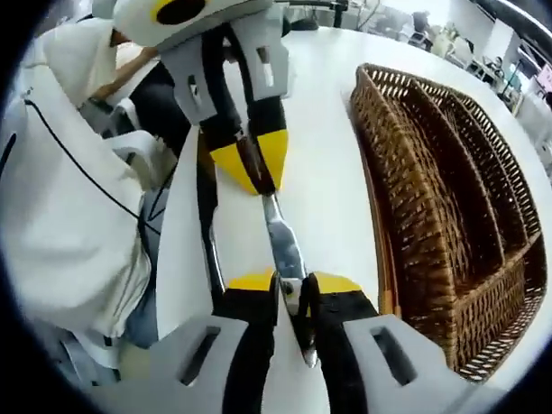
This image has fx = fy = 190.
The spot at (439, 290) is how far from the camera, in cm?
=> approximately 7.1cm
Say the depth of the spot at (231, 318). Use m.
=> approximately 0.061m
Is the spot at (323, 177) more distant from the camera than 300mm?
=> no
